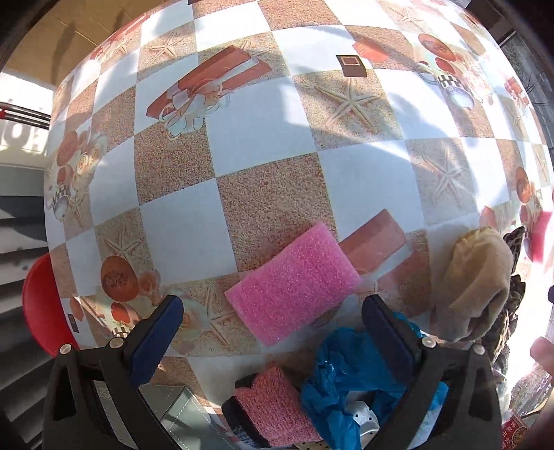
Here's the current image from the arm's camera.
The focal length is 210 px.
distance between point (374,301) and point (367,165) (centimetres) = 8.2
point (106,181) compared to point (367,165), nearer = point (367,165)
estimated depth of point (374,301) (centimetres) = 9.7
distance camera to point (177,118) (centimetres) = 12.9
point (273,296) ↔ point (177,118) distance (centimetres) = 14.2
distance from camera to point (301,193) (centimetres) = 12.6
